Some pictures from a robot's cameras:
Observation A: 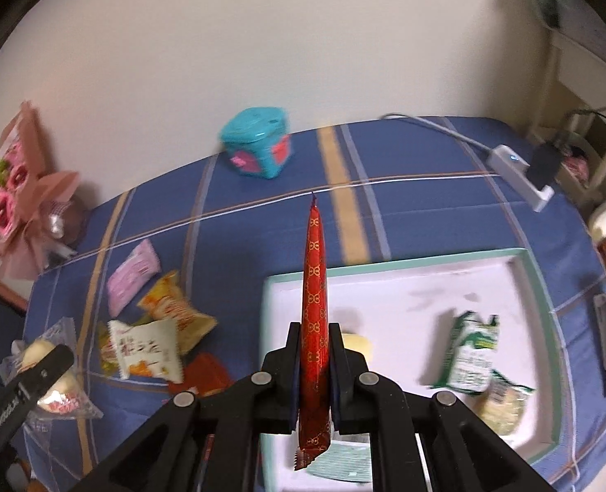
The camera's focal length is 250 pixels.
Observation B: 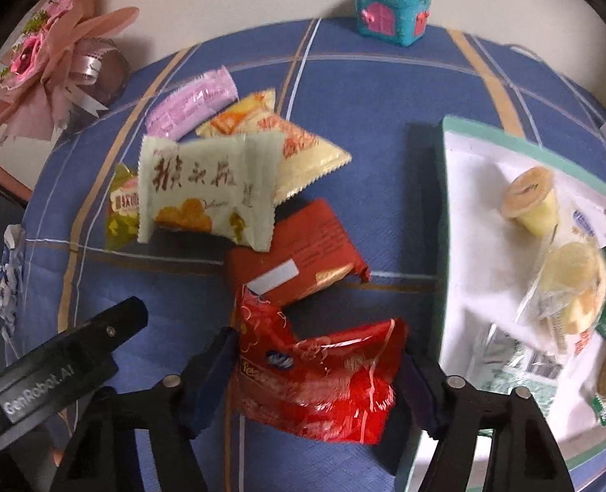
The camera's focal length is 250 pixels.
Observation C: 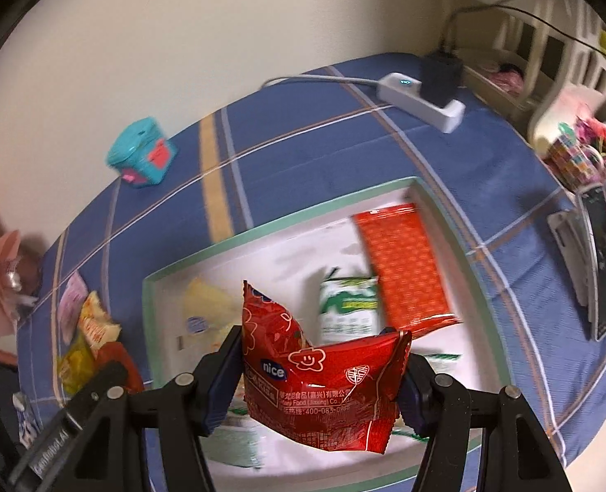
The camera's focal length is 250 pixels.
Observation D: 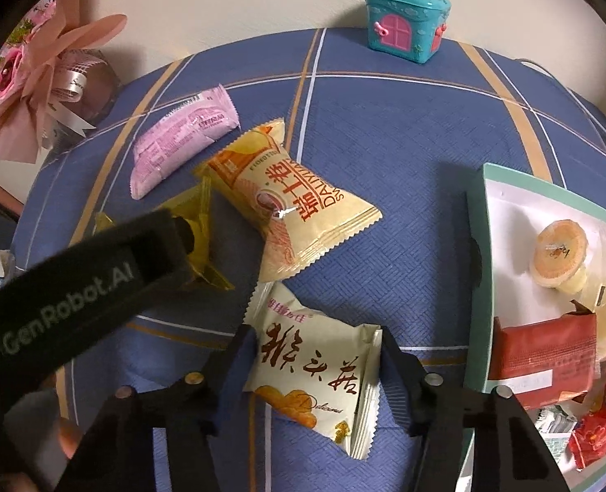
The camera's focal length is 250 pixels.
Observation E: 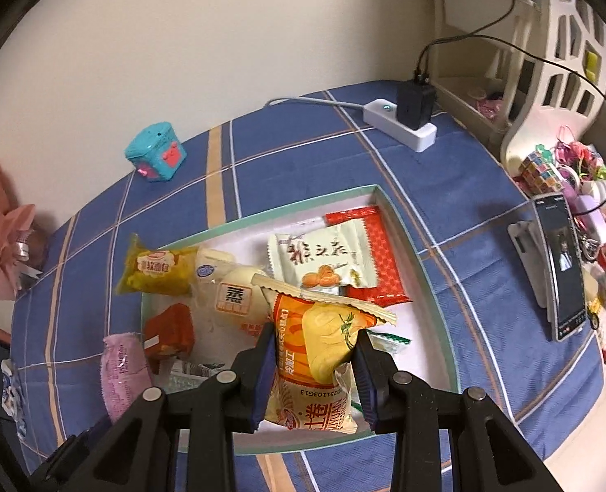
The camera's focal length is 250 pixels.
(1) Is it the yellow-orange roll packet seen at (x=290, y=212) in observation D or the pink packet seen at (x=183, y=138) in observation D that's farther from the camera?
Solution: the pink packet
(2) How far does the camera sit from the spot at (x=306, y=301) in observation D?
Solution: 13.4 centimeters
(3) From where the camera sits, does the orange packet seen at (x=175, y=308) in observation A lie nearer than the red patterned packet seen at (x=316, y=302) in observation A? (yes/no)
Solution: no
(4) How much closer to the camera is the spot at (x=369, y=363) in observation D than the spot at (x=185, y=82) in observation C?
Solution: 22.1 centimeters
